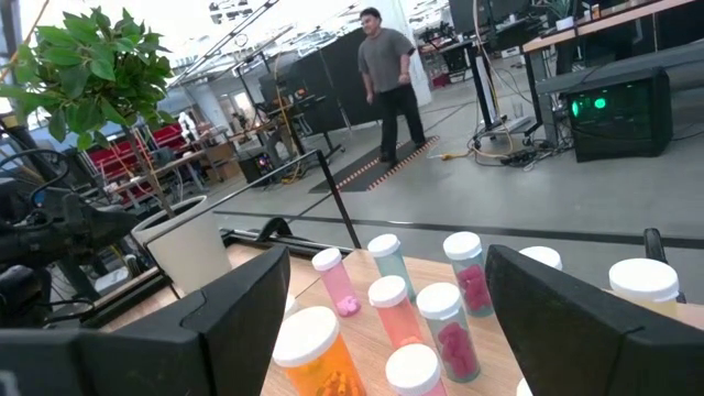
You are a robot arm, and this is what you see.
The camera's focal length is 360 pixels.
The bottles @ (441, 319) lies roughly 11.8 centimeters from the fingertips.
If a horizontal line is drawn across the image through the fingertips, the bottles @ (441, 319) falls below it.
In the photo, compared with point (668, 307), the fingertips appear higher.
